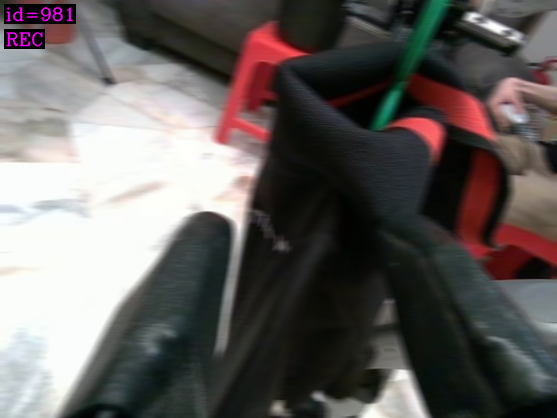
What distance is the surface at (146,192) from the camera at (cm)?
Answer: 110.9 centimeters.
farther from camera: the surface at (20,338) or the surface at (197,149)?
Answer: The surface at (197,149).
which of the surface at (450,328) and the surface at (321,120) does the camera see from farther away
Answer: The surface at (321,120).
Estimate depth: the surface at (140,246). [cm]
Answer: 97.2 centimeters.
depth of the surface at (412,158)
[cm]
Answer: 10.4 centimeters.
